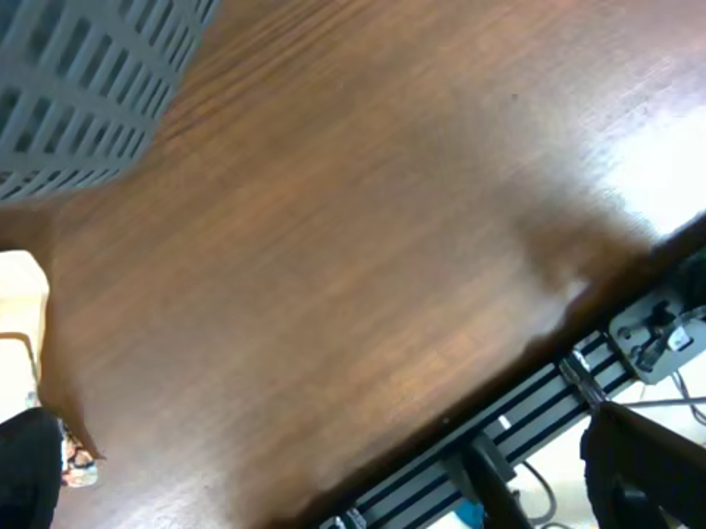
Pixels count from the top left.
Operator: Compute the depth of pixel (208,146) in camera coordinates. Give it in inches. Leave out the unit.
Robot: 15.1
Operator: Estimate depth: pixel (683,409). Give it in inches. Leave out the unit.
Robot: 16.7
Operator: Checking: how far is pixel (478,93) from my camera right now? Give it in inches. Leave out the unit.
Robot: 15.3
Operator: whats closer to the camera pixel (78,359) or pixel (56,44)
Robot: pixel (56,44)
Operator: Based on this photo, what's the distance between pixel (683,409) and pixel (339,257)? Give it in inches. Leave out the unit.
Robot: 13.1
